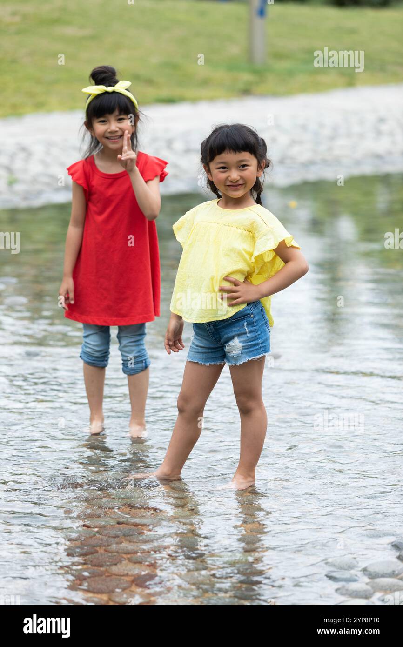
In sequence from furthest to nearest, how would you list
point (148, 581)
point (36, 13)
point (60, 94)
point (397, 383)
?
point (36, 13) → point (60, 94) → point (397, 383) → point (148, 581)

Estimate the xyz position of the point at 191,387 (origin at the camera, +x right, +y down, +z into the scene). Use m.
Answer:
(-0.04, 0.25, 7.48)

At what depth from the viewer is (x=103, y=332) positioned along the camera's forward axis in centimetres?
887

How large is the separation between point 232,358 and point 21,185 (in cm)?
1593

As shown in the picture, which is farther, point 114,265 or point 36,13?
point 36,13

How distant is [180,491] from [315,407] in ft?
6.78

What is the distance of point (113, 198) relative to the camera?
8535 mm

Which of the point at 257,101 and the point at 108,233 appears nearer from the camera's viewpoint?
the point at 108,233

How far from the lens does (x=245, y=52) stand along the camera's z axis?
4302 cm

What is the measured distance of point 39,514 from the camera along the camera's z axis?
7.15 m

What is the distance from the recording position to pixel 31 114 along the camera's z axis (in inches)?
1174

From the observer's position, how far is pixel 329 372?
10.7m

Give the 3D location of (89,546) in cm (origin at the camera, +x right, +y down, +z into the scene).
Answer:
(-39, 77, 661)

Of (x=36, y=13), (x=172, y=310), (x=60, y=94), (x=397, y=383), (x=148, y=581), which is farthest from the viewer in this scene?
(x=36, y=13)

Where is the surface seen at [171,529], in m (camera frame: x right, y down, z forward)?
(-0.11, 0.74, 6.88)

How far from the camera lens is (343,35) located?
158 ft

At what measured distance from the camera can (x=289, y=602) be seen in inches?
230

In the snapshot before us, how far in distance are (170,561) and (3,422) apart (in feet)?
9.60

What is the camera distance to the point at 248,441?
24.7 feet

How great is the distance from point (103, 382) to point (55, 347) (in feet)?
8.61

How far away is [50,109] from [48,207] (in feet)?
31.5

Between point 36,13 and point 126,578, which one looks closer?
point 126,578

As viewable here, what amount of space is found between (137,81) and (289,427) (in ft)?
89.1
